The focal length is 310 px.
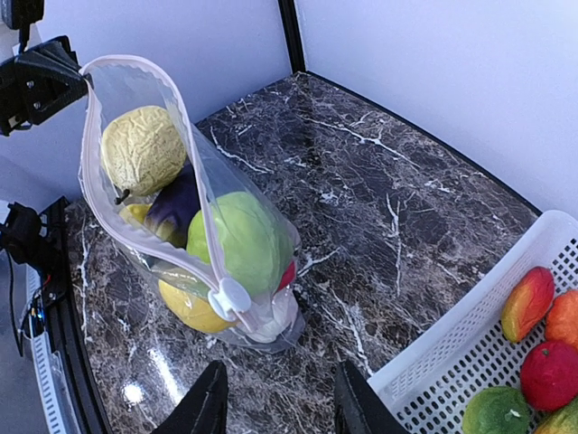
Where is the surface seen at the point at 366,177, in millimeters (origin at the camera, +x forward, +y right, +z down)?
(496, 142, -66)

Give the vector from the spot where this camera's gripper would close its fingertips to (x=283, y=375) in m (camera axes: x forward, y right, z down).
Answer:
(0.241, 0.003, 0.134)

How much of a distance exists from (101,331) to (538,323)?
0.625 metres

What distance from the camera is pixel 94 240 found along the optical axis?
52.8cm

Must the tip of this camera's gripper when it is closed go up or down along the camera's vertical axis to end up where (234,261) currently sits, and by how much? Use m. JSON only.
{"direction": "up", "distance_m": 0.027}

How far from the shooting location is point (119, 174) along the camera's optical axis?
19.8cm

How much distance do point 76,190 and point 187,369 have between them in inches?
22.30

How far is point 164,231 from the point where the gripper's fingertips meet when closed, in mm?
161

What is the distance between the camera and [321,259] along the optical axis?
0.422 metres

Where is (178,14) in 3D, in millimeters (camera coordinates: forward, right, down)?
(556, -225, -447)

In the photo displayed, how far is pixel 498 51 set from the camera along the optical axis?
13.21 inches

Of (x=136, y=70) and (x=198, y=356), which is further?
(x=198, y=356)

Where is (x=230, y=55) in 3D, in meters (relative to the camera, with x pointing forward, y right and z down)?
(0.687, -0.123, -0.400)

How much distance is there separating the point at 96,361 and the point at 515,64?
763mm

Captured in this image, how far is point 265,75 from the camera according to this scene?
0.774 m

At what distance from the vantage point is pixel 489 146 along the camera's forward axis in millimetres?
449

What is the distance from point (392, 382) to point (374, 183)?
1.086 feet

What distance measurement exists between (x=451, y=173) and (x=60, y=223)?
0.803 meters

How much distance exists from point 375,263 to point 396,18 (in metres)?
0.439

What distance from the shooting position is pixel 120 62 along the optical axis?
0.179 m

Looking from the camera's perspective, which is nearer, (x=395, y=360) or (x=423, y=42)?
(x=395, y=360)

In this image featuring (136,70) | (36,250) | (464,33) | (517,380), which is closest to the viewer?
(136,70)

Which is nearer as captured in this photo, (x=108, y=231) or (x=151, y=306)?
(x=108, y=231)

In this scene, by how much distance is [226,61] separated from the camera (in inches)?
27.22

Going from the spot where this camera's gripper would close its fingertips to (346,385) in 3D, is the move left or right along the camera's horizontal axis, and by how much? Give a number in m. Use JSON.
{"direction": "right", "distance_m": 0.018}

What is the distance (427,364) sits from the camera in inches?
10.27

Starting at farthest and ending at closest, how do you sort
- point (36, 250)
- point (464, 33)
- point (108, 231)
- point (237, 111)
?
1. point (237, 111)
2. point (36, 250)
3. point (464, 33)
4. point (108, 231)
